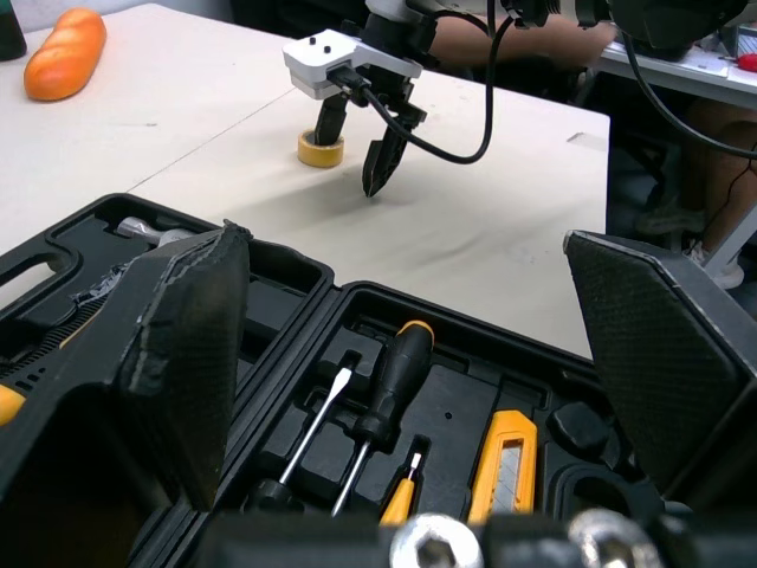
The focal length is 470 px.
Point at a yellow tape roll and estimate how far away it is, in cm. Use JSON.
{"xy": [319, 156], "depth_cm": 45.9}
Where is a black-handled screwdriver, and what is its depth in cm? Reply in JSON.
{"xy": [403, 372], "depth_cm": 24.7}
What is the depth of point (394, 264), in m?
0.365
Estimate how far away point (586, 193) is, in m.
0.491
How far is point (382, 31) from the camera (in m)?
0.344
